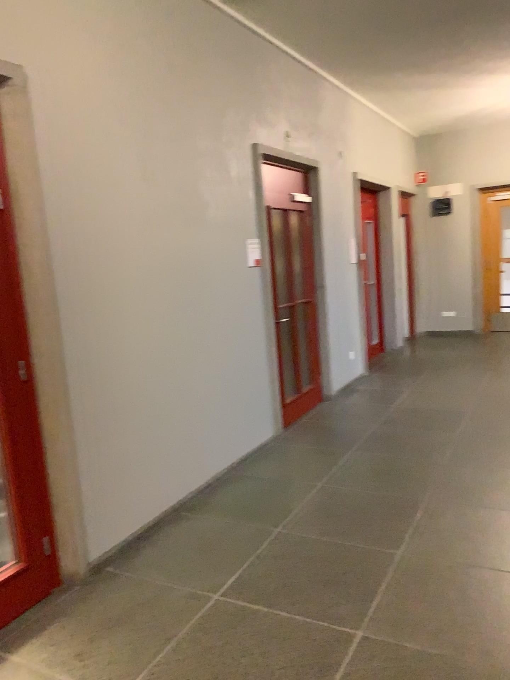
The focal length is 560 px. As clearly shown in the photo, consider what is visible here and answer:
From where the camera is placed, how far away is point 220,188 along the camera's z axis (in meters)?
4.20

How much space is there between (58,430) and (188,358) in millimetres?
1248

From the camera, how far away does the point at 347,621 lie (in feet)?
7.72

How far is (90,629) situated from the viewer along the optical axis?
2.42 metres

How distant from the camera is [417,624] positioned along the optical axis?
231 cm

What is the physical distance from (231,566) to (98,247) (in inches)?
70.8

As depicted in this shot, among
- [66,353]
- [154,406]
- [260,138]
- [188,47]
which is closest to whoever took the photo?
[66,353]

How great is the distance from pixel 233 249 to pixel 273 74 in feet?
5.82

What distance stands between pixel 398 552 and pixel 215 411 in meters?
1.69

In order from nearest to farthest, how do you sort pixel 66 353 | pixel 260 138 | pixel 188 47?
pixel 66 353, pixel 188 47, pixel 260 138

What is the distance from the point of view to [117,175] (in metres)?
3.16

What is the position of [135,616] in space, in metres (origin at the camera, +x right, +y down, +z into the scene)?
(-0.52, 1.25, 2.49)

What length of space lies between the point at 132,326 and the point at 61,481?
961mm

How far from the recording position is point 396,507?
3.36m

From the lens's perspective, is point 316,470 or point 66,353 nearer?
point 66,353

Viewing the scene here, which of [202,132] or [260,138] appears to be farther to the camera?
[260,138]

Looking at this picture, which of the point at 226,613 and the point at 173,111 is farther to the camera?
the point at 173,111

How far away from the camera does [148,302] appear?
3.43m

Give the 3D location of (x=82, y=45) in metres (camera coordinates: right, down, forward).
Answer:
(-0.89, -1.49, 2.92)

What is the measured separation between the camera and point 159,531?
10.7 ft

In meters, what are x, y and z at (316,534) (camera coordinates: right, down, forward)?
(0.34, 1.11, 3.11)

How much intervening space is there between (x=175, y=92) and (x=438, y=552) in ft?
10.3

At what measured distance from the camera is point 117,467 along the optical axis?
3141 millimetres
